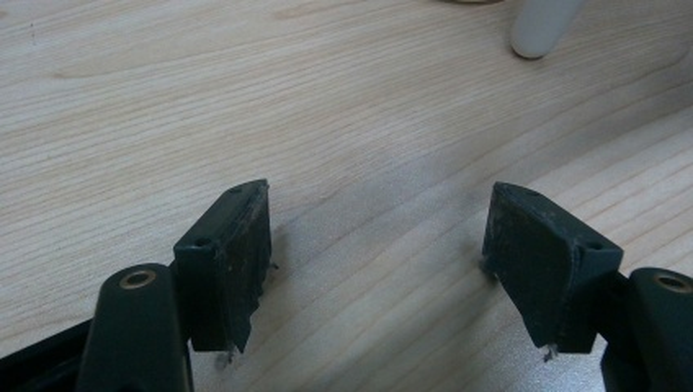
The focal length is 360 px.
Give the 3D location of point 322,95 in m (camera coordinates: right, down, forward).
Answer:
(-0.009, -0.039, 0.137)

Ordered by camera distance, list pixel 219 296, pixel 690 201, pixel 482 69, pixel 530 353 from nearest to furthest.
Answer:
pixel 219 296, pixel 530 353, pixel 690 201, pixel 482 69

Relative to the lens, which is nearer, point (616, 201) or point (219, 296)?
point (219, 296)

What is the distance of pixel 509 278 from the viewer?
0.271 feet

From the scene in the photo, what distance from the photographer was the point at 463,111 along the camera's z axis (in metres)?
0.13

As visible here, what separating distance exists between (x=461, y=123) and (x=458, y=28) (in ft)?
0.18

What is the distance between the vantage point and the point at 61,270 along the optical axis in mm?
105

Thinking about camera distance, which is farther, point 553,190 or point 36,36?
point 36,36

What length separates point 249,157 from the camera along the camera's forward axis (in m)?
0.12

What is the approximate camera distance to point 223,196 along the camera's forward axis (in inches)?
3.32

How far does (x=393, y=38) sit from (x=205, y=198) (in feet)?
0.34

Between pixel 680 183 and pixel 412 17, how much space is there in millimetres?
120

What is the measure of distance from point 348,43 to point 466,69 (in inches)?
1.98

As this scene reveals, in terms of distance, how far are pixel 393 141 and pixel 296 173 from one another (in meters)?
0.04

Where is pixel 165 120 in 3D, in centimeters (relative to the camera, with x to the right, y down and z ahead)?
(-6.7, -2.8, 13.1)

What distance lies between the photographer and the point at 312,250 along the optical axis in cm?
10.8

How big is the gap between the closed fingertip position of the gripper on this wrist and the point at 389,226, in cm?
0.5

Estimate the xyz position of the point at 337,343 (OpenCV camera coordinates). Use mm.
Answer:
(-3, 40, 96)

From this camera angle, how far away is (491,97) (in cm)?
13.7

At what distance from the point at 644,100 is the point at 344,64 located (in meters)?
0.12

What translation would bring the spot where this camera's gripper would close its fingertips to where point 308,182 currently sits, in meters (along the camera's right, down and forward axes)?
(-0.023, -0.012, 0.006)

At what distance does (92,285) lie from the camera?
0.339 feet

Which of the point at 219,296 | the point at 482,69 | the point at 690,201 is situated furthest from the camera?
the point at 482,69

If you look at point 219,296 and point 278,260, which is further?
point 278,260

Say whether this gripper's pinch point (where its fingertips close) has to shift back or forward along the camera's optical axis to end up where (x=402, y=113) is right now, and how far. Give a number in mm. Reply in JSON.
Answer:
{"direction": "forward", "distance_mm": 20}

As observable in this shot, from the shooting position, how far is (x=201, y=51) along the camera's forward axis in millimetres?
148

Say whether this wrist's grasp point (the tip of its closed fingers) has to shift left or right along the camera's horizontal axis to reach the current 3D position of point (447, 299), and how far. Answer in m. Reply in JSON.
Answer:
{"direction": "right", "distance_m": 0.019}
